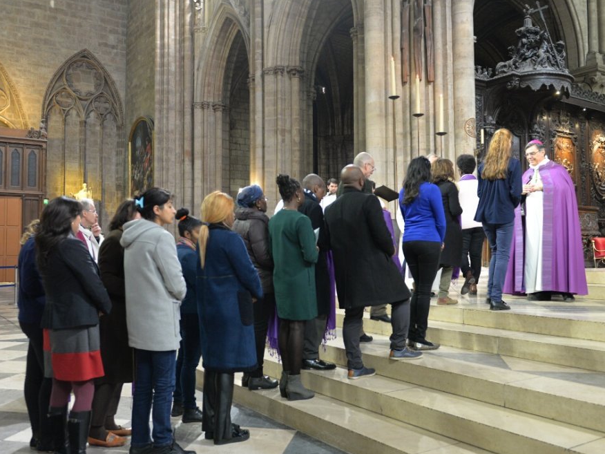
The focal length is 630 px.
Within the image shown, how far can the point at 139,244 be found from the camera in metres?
3.51

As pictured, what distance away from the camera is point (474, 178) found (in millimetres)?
6897

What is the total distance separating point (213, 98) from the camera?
19.8m

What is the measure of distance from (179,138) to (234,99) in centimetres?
295

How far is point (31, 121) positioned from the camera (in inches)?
867

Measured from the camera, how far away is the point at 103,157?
23.4 meters

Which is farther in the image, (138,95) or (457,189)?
(138,95)

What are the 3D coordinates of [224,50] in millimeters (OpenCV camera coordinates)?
(-2404, -5464, 19244)

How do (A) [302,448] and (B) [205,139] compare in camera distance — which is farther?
(B) [205,139]

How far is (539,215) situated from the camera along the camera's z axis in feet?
19.3

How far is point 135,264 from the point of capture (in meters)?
3.52

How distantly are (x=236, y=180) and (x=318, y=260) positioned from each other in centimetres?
1699

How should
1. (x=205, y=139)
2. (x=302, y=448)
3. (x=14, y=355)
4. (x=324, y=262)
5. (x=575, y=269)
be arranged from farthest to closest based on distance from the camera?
(x=205, y=139) → (x=14, y=355) → (x=575, y=269) → (x=324, y=262) → (x=302, y=448)

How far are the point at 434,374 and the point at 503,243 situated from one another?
1.54m

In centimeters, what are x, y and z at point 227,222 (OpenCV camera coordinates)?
(-47, -3, 392)

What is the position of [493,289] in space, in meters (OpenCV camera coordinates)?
(1.58, 0.52, 5.25)

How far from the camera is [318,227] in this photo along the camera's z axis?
4.97 m

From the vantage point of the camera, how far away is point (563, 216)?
5834 millimetres

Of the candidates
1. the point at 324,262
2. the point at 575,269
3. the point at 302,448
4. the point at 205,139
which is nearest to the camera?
the point at 302,448

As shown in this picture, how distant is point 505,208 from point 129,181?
776 inches

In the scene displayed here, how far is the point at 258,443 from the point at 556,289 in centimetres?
333

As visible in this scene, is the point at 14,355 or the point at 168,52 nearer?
the point at 14,355

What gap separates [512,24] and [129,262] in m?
21.5
